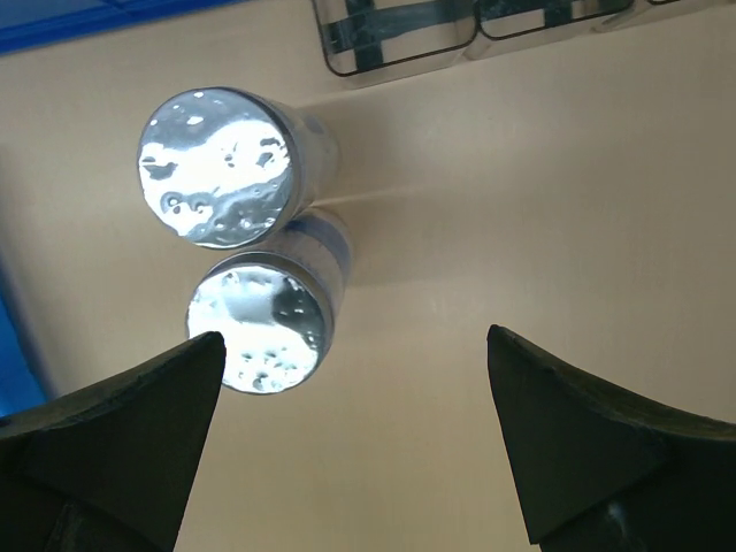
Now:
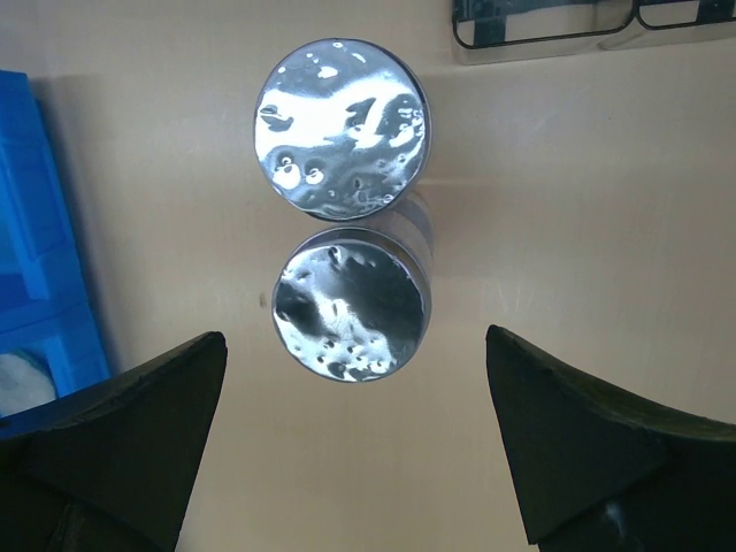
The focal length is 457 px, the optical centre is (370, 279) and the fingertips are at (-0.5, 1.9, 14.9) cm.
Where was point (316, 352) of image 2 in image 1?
[236, 371]
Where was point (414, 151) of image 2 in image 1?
[283, 176]
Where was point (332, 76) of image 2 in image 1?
[199, 122]
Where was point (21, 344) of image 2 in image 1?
out of view
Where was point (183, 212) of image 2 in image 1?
[107, 265]
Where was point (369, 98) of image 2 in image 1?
[236, 137]
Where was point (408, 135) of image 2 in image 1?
[276, 163]
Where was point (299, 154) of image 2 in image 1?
[184, 195]
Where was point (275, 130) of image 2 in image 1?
[157, 177]
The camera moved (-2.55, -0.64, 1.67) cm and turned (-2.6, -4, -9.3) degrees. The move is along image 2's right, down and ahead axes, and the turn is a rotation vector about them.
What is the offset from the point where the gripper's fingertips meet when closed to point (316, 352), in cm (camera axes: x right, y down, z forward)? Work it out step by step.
Same point in image 1: (236, 371)
Lens distortion: small
Corrected for the turn = (236, 371) rotated by (2.6, 4, 9.3) degrees = (260, 329)
Disparity in x = 260 - 316 = -56 px
Pixels from centre = 260 - 370 = -110 px
Depth = (focal length * move right - pixels from centre * move ahead) / disparity = (457 * (-2.55) - (-110) * 1.67) / (-56) = (-1165.35 - (-183.7)) / (-56) = -981.65 / (-56) = 17.5 cm
Right of the camera = (x - centre x) * depth / focal length = (316 - 370) * 17.5 / 457 = -2.1 cm
Down from the camera = (y - centre y) * depth / focal length = (352 - 279) * 17.5 / 457 = 2.8 cm
Offset = (right, down, depth) - fingertips = (-2.1, 2.8, 17.5) - (-0.5, 1.9, 14.9) = (-1.6, 0.9, 2.6) cm
Between the fingers? no
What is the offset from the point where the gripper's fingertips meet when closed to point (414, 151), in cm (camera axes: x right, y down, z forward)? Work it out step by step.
Same point in image 1: (283, 176)
Lens distortion: small
Corrected for the turn = (283, 176) rotated by (2.6, 4, 9.3) degrees = (334, 145)
Disparity in x = 334 - 414 = -80 px
Pixels from centre = 334 - 370 = -36 px
Depth = (focal length * move right - pixels from centre * move ahead) / disparity = (457 * (-2.55) - (-36) * 1.67) / (-80) = (-1165.35 - (-60.12)) / (-80) = -1105.23 / (-80) = 13.8 cm
Right of the camera = (x - centre x) * depth / focal length = (414 - 370) * 13.8 / 457 = 1.3 cm
Down from the camera = (y - centre y) * depth / focal length = (151 - 279) * 13.8 / 457 = -3.9 cm
Offset = (right, down, depth) - fingertips = (1.3, -3.9, 13.8) - (-0.5, 1.9, 14.9) = (1.8, -5.8, -1.1) cm
Between the fingers? no
